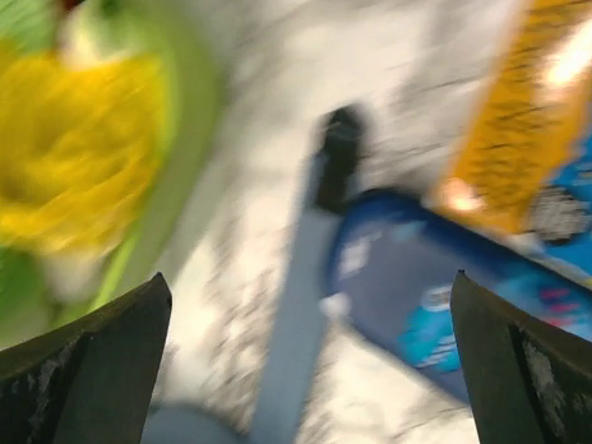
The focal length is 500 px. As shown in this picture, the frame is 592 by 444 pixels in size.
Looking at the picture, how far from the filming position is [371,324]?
30.0 cm

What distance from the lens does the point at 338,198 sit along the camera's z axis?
1.099 ft

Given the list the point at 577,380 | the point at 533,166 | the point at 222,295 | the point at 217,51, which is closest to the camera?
the point at 577,380

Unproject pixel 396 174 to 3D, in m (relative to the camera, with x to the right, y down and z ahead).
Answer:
(0.063, -0.030, 0.310)

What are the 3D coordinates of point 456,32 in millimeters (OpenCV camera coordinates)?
(88, -104, 270)

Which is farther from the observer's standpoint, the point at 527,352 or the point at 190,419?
the point at 190,419

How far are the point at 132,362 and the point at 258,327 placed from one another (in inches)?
11.47

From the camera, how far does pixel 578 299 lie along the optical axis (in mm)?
238

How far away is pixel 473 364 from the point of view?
125 millimetres

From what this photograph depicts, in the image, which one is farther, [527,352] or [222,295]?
[222,295]

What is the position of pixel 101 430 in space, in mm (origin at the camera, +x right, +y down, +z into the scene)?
(-41, 44, 107)

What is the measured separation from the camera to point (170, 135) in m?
0.288

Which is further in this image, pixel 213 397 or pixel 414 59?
pixel 213 397

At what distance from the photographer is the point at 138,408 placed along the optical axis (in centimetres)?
12.7

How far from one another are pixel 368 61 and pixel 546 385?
25.3 cm

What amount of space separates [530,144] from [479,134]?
0.027 meters

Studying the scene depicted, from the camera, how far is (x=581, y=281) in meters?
0.243

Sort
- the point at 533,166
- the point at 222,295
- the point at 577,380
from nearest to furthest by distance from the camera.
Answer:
the point at 577,380 < the point at 533,166 < the point at 222,295

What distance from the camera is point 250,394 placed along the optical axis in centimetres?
43.7

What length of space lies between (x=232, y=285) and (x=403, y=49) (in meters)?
0.227

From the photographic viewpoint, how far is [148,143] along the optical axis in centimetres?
28.5

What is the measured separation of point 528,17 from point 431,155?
0.293ft

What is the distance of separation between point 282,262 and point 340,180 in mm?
83
